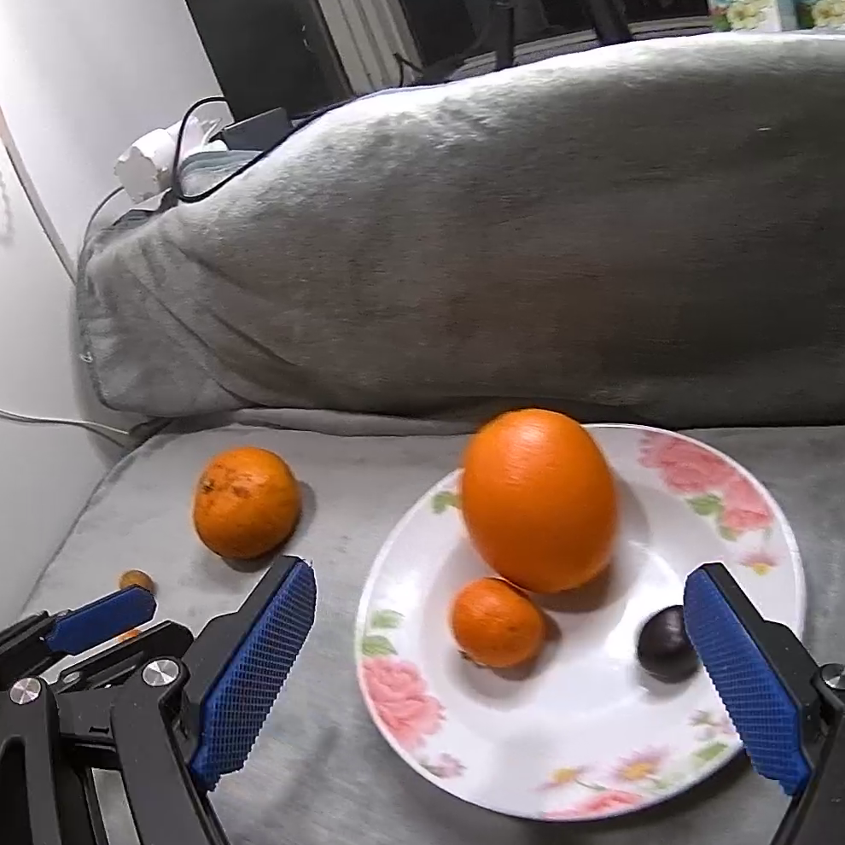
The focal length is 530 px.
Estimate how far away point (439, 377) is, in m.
0.30
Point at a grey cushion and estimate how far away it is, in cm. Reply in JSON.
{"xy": [688, 230], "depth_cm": 20.2}
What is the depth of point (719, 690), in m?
0.09
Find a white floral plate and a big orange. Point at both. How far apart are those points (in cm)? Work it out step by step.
White floral plate: at (574, 738), depth: about 16.6 cm
Big orange: at (536, 476), depth: about 19.4 cm
Difference across the image: about 9.6 cm
Depth difference = 19.4 - 16.6 = 2.8 cm
Distance = sqrt(difference across the image^2 + depth difference^2) = sqrt(9.6^2 + 2.8^2) = 10.0 cm
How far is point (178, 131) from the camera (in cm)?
31.0
